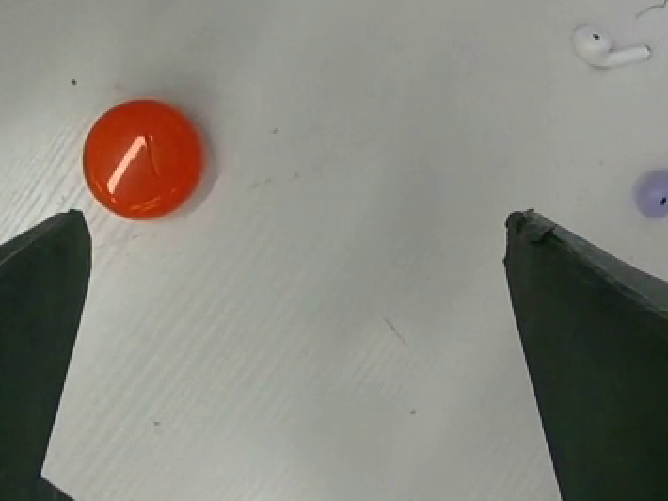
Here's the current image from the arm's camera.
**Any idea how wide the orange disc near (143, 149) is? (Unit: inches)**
1.9 in or so.

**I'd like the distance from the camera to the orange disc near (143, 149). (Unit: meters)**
Maybe 0.294 m.

